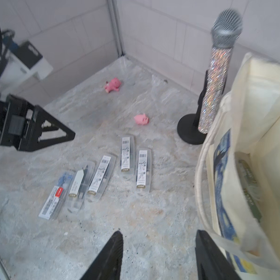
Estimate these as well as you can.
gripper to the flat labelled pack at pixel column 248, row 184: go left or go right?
Right
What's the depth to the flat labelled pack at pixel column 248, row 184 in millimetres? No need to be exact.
413 millimeters
